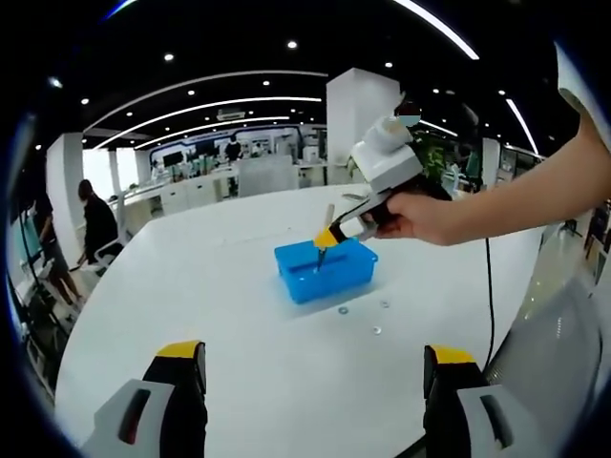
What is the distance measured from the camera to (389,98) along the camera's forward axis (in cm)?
258.6

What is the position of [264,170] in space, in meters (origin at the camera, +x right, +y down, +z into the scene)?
(-0.479, -0.720, 1.734)

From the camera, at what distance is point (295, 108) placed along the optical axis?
14.466 ft

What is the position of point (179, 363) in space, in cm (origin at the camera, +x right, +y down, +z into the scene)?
(-6.2, 5.2, 6.5)

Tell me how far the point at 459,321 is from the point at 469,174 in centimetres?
180.6

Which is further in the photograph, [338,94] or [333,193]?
[338,94]

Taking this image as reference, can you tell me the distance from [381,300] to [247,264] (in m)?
0.299

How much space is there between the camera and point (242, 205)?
89.4 centimetres

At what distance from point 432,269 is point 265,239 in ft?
1.465

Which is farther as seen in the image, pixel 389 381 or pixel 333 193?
pixel 333 193

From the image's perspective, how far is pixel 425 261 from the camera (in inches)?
17.13

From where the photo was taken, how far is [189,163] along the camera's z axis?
4059 mm

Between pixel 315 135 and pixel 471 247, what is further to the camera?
pixel 315 135

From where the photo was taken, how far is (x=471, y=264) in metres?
0.409

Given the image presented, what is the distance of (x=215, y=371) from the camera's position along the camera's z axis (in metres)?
0.208

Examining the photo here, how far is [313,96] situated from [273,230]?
4.787 m

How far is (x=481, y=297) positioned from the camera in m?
0.303
